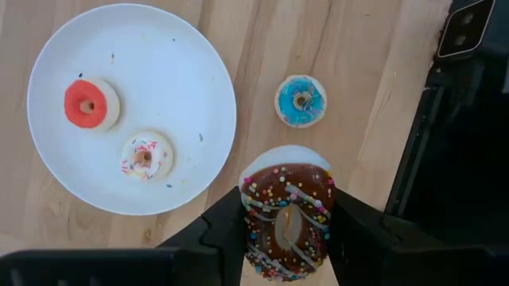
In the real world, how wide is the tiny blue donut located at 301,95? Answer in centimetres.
approx. 4.8 centimetres

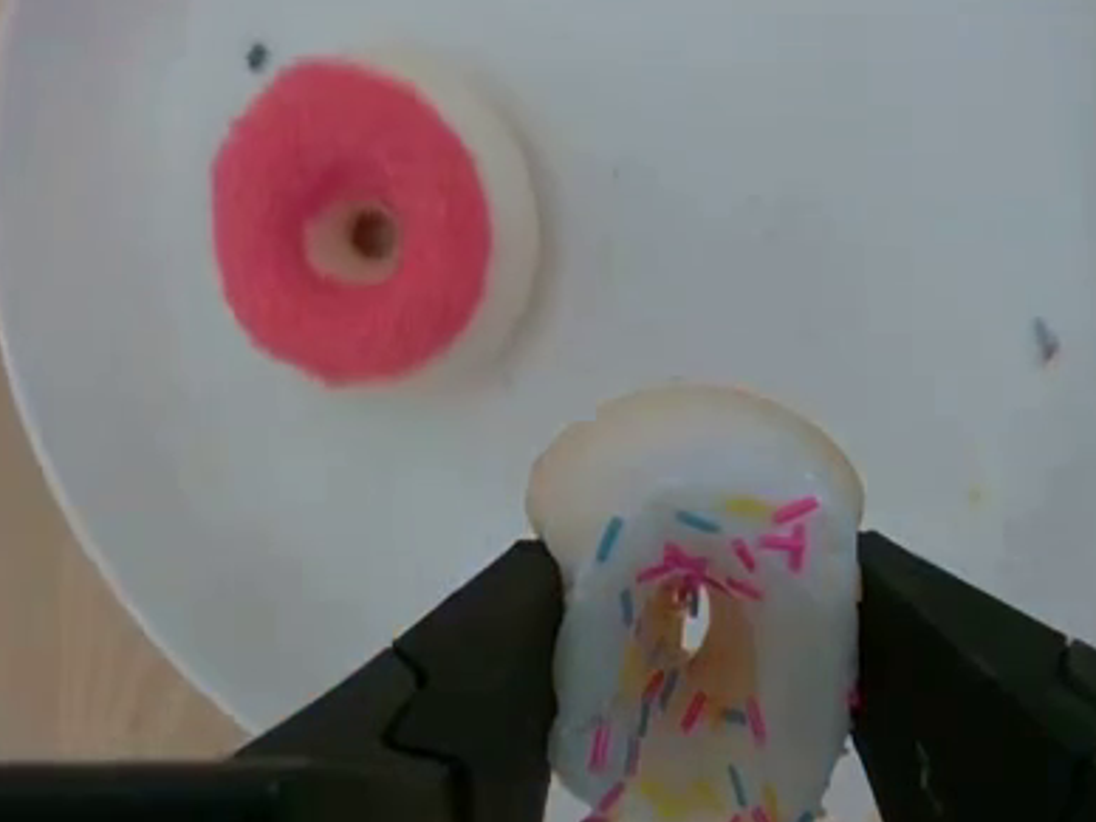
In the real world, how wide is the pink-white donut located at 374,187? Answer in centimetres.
approx. 4.4 centimetres

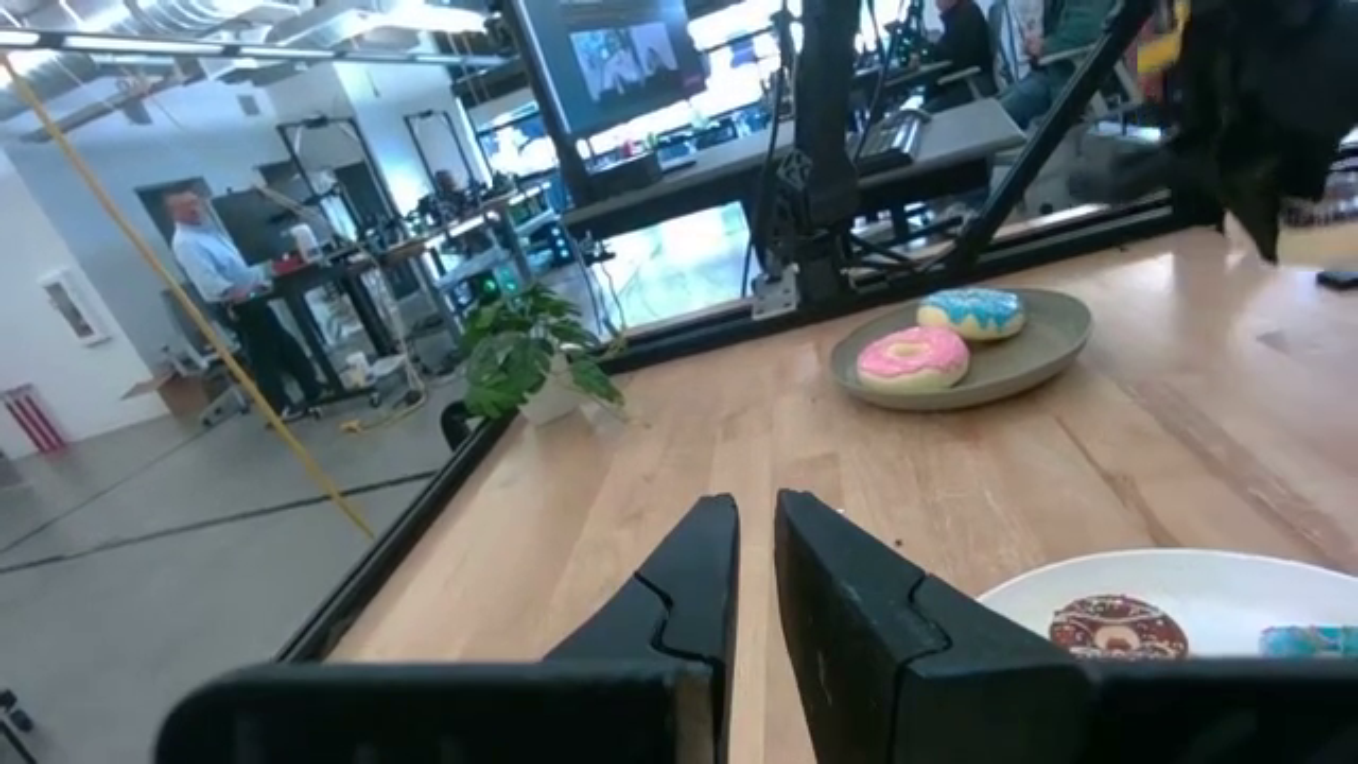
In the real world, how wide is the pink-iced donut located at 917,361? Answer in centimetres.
approx. 7.8 centimetres

